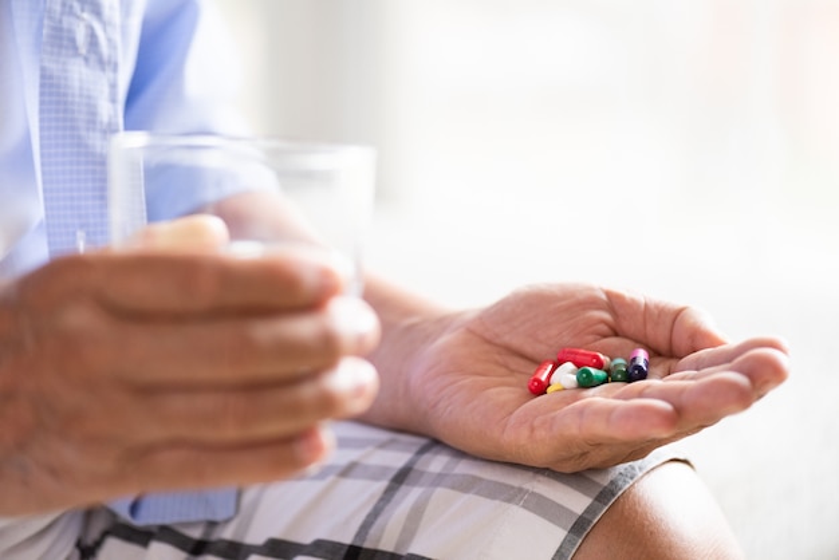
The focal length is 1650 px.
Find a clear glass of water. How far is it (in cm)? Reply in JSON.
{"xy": [245, 190], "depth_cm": 56.1}
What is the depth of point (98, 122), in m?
0.714
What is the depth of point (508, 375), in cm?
70.4
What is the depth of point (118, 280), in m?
0.487
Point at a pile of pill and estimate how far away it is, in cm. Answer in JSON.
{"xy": [587, 370], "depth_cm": 66.7}
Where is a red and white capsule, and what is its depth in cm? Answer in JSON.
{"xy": [583, 358], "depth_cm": 68.1}
